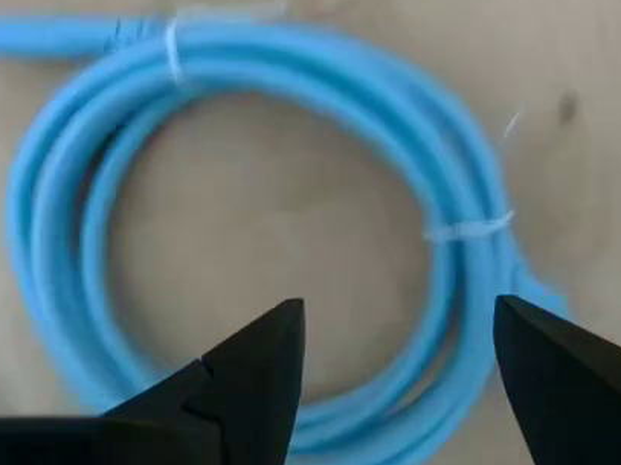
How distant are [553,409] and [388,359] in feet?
0.259

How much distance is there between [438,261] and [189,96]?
0.079m

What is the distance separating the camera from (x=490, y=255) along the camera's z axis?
12.0 cm

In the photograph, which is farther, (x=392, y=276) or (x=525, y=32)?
(x=392, y=276)

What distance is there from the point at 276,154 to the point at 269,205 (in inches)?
0.60

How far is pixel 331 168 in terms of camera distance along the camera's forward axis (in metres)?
0.144

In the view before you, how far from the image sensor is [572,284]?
5.40 inches

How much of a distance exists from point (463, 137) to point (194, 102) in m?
0.078

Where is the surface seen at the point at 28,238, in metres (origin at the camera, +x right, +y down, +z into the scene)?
(-0.081, 0.002, 0.149)

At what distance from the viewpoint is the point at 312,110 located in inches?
5.55

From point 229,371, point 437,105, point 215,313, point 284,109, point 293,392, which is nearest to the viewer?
point 229,371

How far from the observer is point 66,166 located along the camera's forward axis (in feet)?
0.467

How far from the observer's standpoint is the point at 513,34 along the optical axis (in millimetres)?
125

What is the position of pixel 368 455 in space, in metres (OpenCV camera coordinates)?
(0.017, 0.066, 0.145)

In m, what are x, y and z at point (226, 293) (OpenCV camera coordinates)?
(-0.026, 0.019, 0.160)

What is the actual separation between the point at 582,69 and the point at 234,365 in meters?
0.115

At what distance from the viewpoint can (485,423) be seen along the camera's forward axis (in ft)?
0.502

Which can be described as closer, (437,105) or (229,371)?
(229,371)

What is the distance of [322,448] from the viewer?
153mm

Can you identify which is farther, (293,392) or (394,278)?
(394,278)

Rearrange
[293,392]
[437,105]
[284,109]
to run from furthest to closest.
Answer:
[284,109] → [437,105] → [293,392]

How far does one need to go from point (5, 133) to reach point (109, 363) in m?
0.079

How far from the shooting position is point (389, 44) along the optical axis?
0.433 ft
